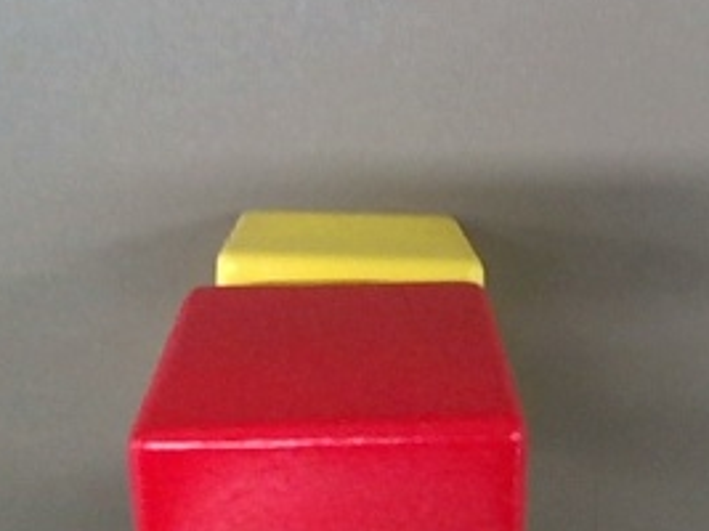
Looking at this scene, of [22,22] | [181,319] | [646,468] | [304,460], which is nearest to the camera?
[304,460]

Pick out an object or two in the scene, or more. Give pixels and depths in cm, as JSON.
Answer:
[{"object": "deep red block", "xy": [330, 497], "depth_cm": 13.0}]

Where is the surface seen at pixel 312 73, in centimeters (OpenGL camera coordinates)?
(-0.9, 4.3, -22.7)

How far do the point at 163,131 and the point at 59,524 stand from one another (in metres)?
0.099

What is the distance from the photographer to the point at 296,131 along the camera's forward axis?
0.231 metres

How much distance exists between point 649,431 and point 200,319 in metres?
0.134

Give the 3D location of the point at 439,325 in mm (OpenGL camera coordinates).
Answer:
(13, -9, -157)

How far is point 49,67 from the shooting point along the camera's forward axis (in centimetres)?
22.7

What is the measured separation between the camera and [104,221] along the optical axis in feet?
0.773

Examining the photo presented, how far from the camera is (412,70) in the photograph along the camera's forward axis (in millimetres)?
227

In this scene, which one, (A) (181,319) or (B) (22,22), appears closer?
(A) (181,319)

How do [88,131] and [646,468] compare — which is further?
[646,468]

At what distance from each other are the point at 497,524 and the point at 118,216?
13.4 cm

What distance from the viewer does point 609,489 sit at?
0.829 ft

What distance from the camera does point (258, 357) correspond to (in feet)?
0.483

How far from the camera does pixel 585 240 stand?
237 mm

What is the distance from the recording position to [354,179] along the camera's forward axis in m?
0.233

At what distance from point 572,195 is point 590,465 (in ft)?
0.221
